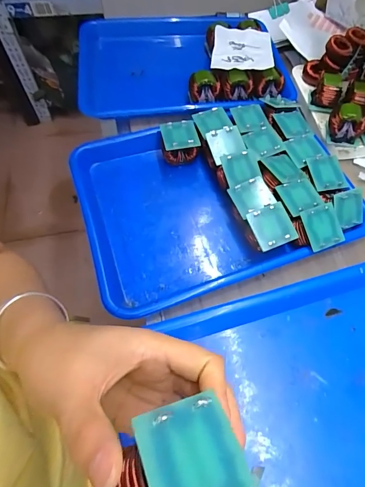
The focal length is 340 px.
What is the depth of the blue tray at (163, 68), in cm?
58.1
